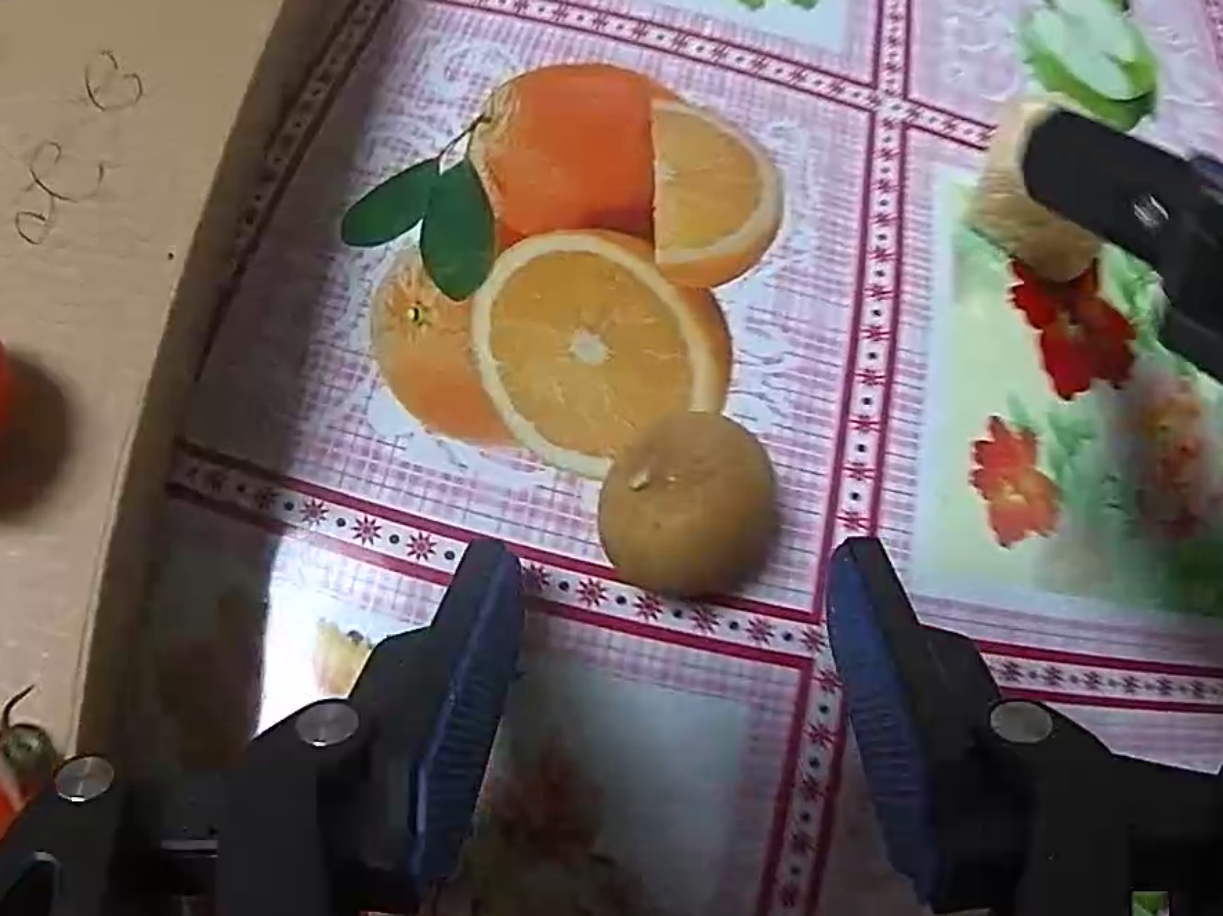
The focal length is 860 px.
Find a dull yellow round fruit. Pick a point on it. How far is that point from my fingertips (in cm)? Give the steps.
Where the fingertips would meet: at (671, 563), depth ≈ 13.1 cm
Dull yellow round fruit: at (688, 498), depth ≈ 12.0 cm
Forward = object depth − fingertip depth = 12.0 − 13.1 = -1.1 cm
Right of the fingertips ≈ 0.3 cm
Down from the fingertips ≈ -1.2 cm
Distance = √(forward² + right² + down²) = √((-1.1)² + 0.3² + (-1.2)²) = 1.7 cm
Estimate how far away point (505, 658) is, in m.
0.11
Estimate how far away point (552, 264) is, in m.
0.16
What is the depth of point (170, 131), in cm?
15.0
